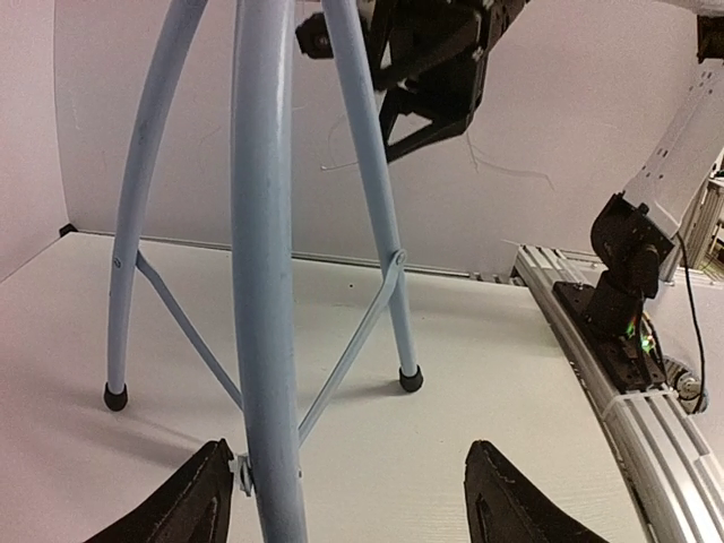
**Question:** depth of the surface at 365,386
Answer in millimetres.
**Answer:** 314

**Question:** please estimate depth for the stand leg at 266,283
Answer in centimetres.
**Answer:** 7.7

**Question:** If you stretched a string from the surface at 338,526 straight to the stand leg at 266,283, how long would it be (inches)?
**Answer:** 7.9

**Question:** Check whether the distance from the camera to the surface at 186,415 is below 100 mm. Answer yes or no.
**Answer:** No.

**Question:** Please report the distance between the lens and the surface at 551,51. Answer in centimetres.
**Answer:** 41.5

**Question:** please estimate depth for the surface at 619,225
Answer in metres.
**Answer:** 0.327

